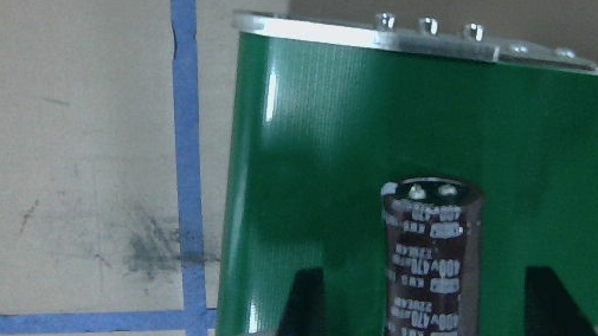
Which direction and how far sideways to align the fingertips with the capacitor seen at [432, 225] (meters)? Right: 0.003 m.
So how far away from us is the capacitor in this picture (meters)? 0.162 m.
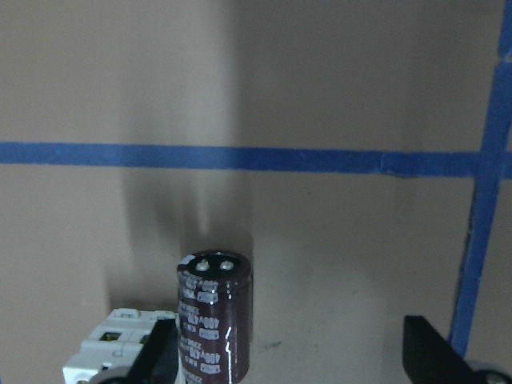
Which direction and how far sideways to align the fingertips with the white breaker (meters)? Left: 0.077 m.
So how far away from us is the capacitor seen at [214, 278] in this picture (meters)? 0.156 m.
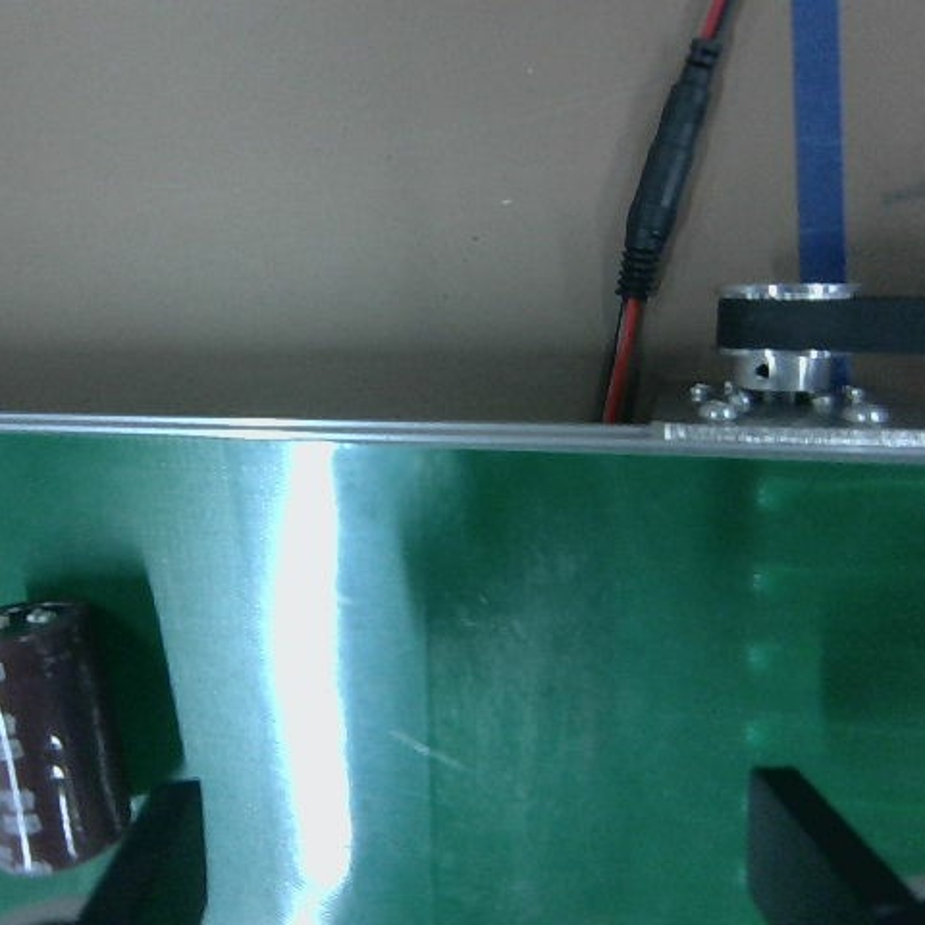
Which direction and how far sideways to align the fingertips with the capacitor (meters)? Left: 0.090 m.
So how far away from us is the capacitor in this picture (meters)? 0.191 m.
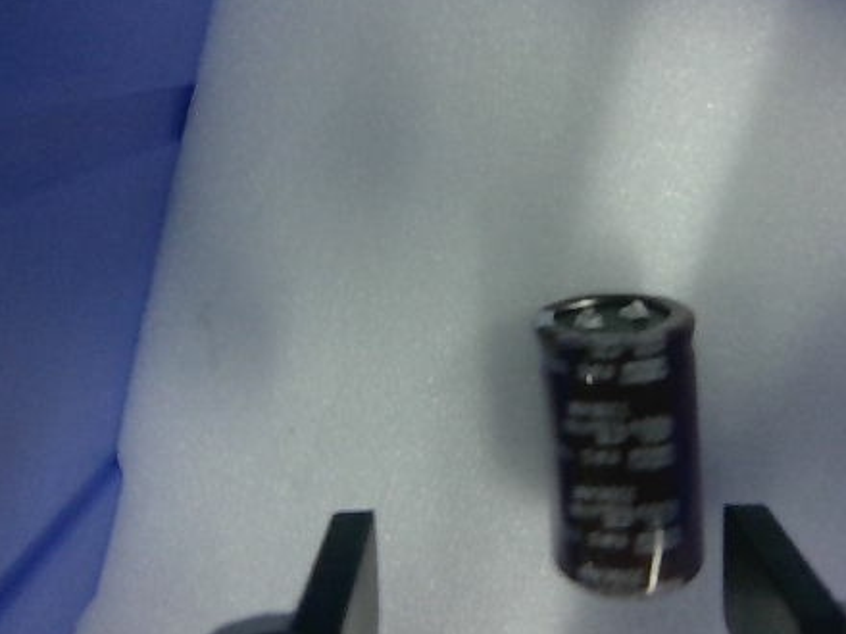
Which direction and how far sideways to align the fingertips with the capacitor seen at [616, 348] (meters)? Right: 0.013 m.
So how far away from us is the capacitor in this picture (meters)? 0.168 m.
